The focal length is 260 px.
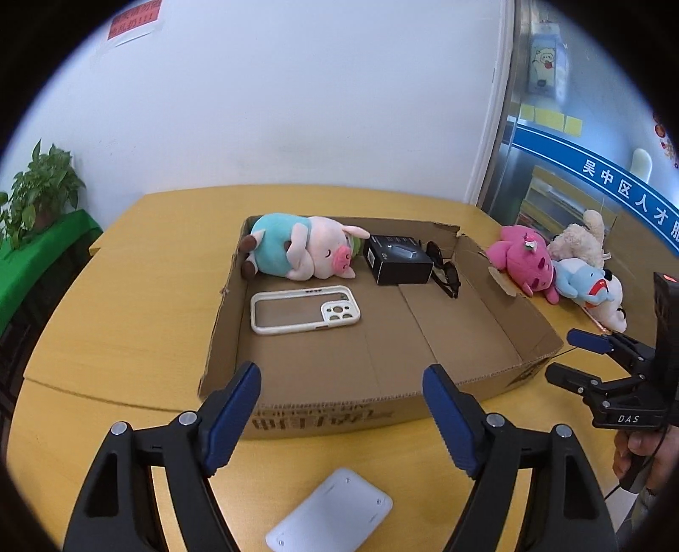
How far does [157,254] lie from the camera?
44.1cm

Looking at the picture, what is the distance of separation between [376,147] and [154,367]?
89.9 cm

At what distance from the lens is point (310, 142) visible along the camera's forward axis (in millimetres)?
767

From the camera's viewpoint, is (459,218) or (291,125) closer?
(291,125)

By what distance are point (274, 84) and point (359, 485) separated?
3.126 feet

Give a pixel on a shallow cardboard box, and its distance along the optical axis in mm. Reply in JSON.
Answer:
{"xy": [501, 297], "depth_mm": 406}

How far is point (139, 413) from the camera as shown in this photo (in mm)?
211

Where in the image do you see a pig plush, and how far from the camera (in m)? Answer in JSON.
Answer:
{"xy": [301, 251], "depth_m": 0.377}

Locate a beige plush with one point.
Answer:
[582, 237]

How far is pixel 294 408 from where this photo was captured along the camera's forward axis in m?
0.180

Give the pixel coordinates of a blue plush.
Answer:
[585,284]

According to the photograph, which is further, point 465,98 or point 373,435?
point 465,98

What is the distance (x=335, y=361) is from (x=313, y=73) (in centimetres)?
83.5

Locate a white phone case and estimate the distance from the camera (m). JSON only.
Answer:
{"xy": [304, 309], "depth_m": 0.374}

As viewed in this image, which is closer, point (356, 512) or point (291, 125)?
point (356, 512)

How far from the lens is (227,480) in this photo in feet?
0.613

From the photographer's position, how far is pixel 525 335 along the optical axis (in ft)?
1.133

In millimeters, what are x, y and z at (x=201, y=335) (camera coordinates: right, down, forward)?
(-188, 57, 315)

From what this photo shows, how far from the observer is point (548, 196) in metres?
0.694

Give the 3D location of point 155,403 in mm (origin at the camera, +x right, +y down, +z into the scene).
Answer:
(-214, 128, 227)

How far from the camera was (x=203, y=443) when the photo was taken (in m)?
0.063

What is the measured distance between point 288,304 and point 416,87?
34.02 inches

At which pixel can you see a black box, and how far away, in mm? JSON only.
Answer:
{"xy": [399, 259], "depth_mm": 433}
